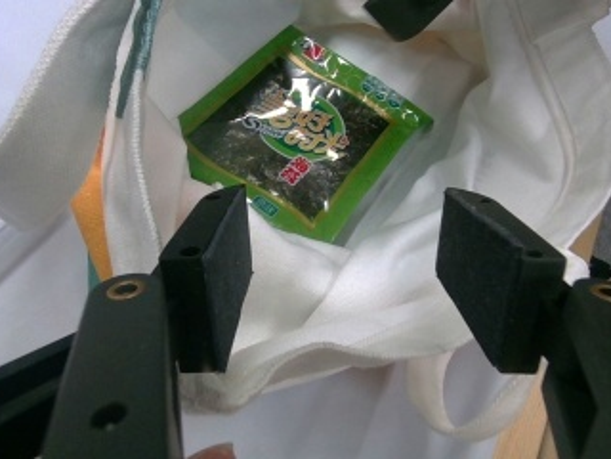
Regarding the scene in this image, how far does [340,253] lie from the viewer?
0.180m

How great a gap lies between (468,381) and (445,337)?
0.095 metres

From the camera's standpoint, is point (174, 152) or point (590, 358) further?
point (174, 152)

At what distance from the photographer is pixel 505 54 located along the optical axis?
228 millimetres

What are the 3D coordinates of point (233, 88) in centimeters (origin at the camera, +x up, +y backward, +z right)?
(7.9, -23.6, -4.0)

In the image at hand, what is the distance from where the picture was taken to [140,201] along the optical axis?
3.99 inches

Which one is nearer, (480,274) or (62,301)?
(480,274)

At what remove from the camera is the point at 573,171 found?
0.651 feet

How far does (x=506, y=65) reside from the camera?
8.90 inches

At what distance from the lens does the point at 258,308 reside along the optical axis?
162 millimetres

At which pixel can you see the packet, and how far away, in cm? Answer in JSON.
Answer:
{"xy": [308, 129], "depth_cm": 23.6}

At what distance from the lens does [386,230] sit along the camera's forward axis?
0.599 feet

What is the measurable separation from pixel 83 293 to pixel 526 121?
23.9cm

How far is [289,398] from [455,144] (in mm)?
166

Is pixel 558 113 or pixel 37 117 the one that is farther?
pixel 558 113

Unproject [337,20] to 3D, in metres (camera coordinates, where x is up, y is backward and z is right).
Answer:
(0.147, -0.290, 0.022)

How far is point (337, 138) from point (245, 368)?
0.162 metres

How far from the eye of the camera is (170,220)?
0.493 ft
